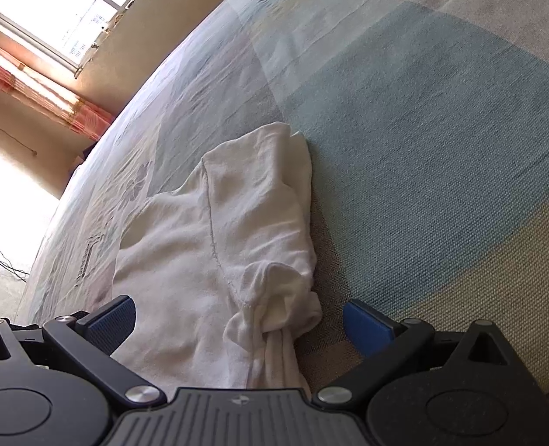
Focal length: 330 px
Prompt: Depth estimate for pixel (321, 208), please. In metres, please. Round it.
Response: 0.20 m

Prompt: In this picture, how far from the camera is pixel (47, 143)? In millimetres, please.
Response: 2355 mm

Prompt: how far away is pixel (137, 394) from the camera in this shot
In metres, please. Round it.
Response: 0.06 m

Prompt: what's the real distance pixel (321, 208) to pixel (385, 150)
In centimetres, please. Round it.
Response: 5 cm

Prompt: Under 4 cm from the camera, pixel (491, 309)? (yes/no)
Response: no

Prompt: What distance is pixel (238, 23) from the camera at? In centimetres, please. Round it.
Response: 64 cm

